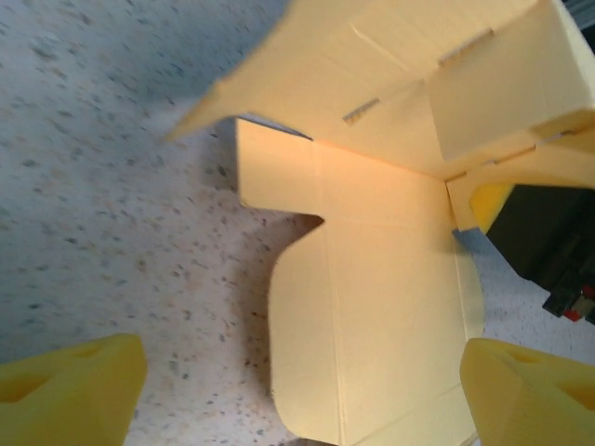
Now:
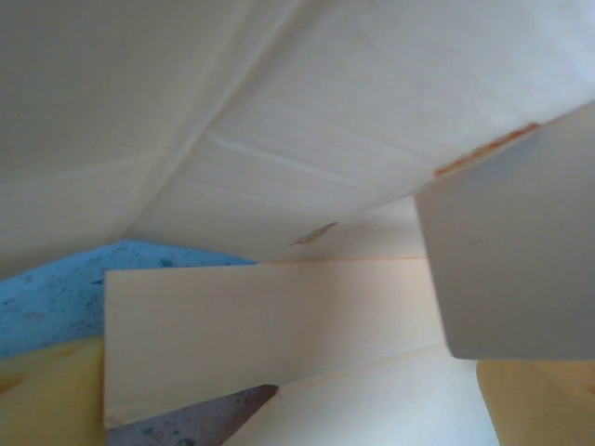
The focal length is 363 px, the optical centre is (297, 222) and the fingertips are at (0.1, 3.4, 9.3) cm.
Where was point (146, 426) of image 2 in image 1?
[243, 230]
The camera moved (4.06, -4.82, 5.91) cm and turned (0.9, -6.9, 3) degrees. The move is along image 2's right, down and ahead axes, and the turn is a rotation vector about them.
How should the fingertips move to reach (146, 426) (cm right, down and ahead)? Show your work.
In image 1: (243, 230)
Lens distortion: small
Corrected for the turn = (243, 230) rotated by (-0.9, 6.9, -3) degrees = (288, 237)
Parallax in y = 237 - 426 = -189 px
Pixels from centre = 237 - 222 = 15 px
Depth = (focal length · move down - pixels from centre · move ahead) / parallax = (363 · (-4.82) - 15 · 5.91) / (-189) = (-1749.66 - 88.65) / (-189) = -1838.31 / (-189) = 9.7 cm
Right of the camera = (x - centre x) · depth / focal length = (146 - 297) · 9.7 / 363 = -4.0 cm
Down from the camera = (y - centre y) · depth / focal length = (426 - 222) · 9.7 / 363 = 5.5 cm
Offset = (right, down, depth) - fingertips = (-4.0, 5.5, 9.7) - (0.1, 3.4, 9.3) = (-4.1, 2.1, 0.4) cm
Between the fingers? no
